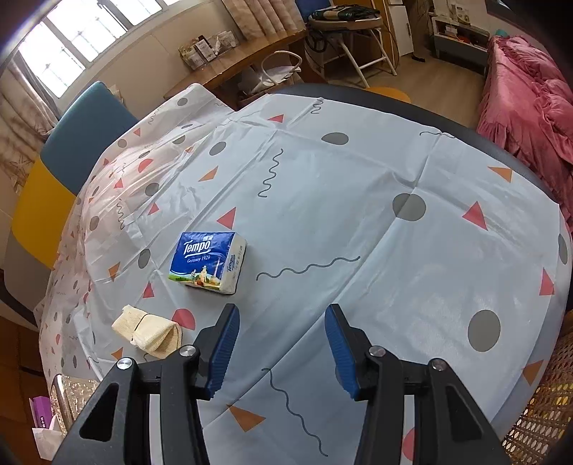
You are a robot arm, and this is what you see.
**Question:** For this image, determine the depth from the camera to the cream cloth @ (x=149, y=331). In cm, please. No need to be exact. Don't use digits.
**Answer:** nineteen centimetres

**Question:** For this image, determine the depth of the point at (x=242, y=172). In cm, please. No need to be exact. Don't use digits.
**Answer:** twenty-six centimetres

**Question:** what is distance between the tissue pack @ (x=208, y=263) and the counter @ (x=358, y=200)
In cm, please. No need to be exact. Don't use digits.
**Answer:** fourteen centimetres

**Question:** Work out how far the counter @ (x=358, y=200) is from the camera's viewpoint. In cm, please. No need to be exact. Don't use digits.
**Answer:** nineteen centimetres

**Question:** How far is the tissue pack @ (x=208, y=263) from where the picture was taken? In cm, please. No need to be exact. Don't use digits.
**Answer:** nineteen centimetres

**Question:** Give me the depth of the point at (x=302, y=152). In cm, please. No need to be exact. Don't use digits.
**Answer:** twenty-four centimetres

